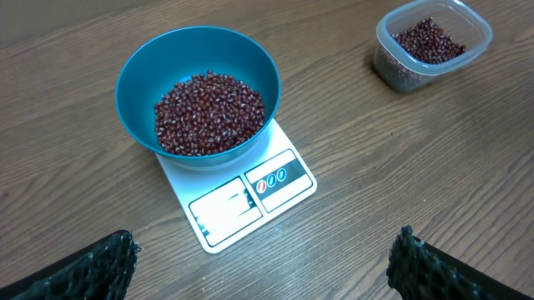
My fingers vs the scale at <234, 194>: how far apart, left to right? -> Just about 38 mm left.
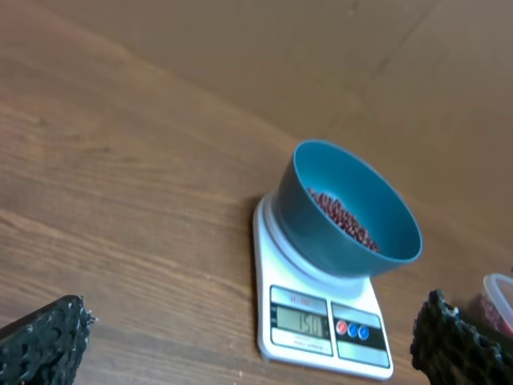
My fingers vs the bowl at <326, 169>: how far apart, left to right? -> Just about 85 mm right.
